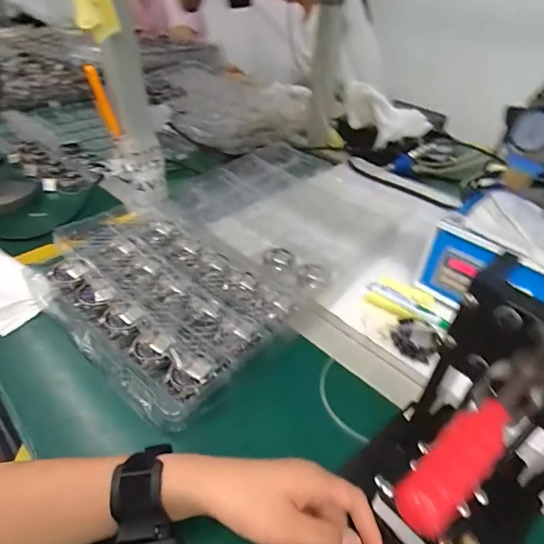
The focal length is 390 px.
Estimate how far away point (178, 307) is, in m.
0.468
